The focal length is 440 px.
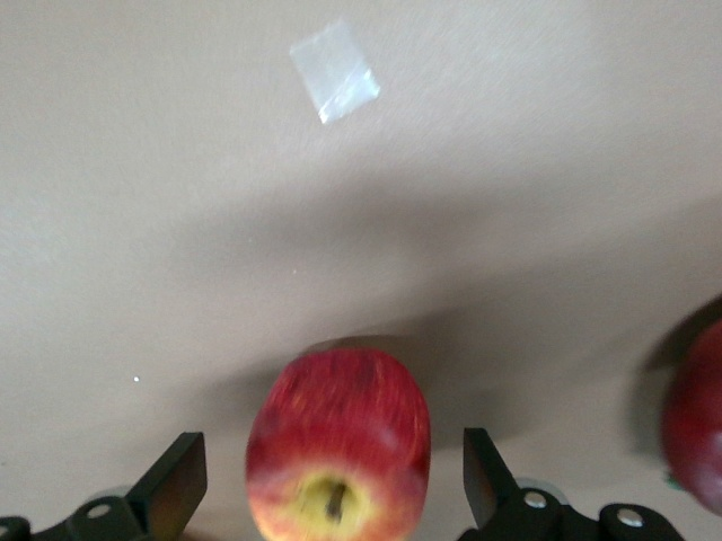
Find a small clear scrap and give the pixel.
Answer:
(334,71)

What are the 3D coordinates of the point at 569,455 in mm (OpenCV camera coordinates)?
(93, 82, 197)

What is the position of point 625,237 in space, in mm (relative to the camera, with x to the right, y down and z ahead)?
(102, -15, 169)

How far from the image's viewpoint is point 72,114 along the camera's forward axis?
17.0cm

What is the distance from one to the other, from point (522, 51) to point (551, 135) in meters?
0.032

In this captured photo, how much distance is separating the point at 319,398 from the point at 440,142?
0.103 m

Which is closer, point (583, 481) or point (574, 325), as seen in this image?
point (574, 325)

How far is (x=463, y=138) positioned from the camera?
0.537 feet

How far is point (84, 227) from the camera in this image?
183 mm

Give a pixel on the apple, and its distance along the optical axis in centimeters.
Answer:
[339, 445], 13.1 centimeters

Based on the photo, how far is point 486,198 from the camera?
169 mm

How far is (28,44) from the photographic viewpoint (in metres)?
0.164

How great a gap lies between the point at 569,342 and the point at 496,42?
121mm

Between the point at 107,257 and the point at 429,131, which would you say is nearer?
the point at 429,131

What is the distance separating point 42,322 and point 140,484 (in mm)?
123

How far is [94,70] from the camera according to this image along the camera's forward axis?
0.165 m

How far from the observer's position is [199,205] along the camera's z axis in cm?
17.7

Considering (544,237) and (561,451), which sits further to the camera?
(561,451)

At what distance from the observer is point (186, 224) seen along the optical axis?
180mm
